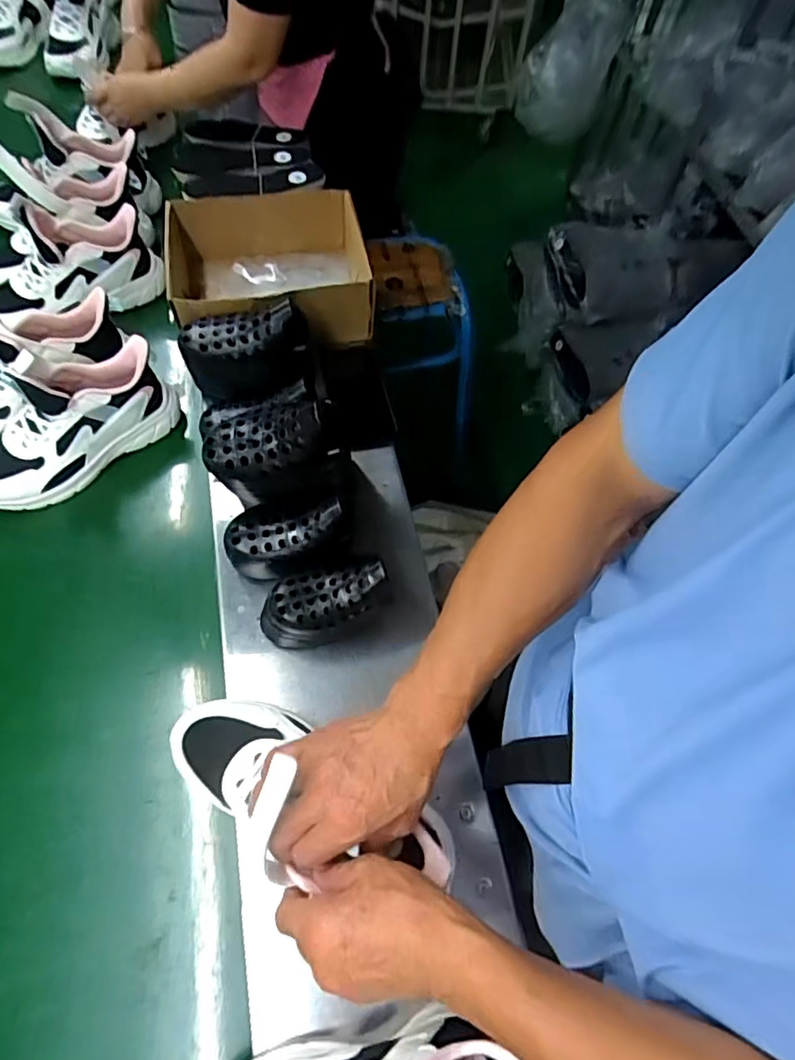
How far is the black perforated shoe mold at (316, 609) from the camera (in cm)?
58.5
